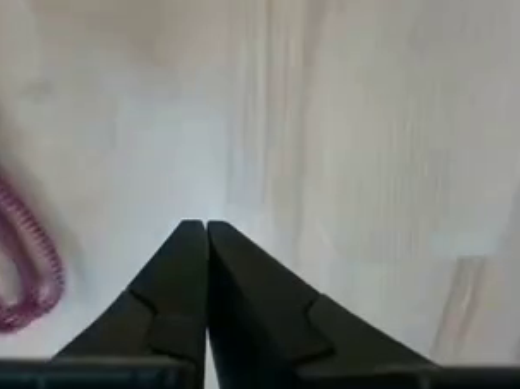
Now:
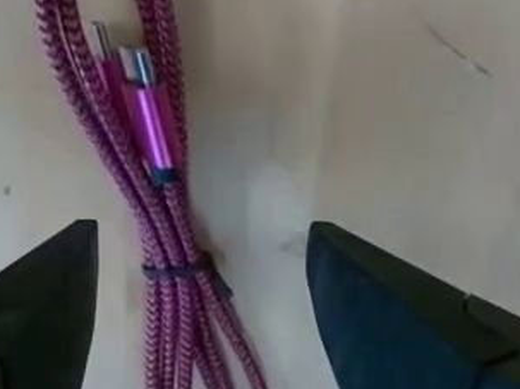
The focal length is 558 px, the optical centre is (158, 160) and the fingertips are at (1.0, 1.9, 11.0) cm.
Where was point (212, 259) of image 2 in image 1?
out of view
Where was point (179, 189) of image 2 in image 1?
out of view
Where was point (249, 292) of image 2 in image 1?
[6, 143]
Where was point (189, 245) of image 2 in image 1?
out of view
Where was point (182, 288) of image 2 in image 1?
out of view
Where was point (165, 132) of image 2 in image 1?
out of view
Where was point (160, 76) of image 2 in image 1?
out of view
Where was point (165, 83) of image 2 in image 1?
out of view
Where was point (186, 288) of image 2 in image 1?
out of view
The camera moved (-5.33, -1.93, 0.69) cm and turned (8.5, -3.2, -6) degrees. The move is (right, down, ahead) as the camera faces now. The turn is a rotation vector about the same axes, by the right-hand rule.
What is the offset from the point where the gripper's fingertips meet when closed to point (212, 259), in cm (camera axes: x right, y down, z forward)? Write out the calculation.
Same point in image 1: out of view, so can't triangulate
Depth by eye ≈ 13.1 cm
Right of the camera = (x − centre x) × depth ÷ focal length = (212 − 158) × 13.1 ÷ 558 = 1.3 cm
Down from the camera = (y − centre y) × depth ÷ focal length = (259 − 160) × 13.1 ÷ 558 = 2.3 cm
Offset = (right, down, depth) − fingertips = (1.3, 2.3, 13.1) − (1.0, 1.9, 11.0) = (0.3, 0.4, 2.1) cm
Between the fingers? no
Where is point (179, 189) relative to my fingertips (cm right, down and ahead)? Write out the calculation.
Same point in image 1: out of view, so can't triangulate
Depth by eye ≈ 11.7 cm
Right of the camera = (x − centre x) × depth ÷ focal length = (179 − 158) × 11.7 ÷ 558 = 0.4 cm
Down from the camera = (y − centre y) × depth ÷ focal length = (189 − 160) × 11.7 ÷ 558 = 0.6 cm
Offset = (right, down, depth) − fingertips = (0.4, 0.6, 11.7) − (1.0, 1.9, 11.0) = (-0.6, -1.3, 0.7) cm
Between the fingers? maybe
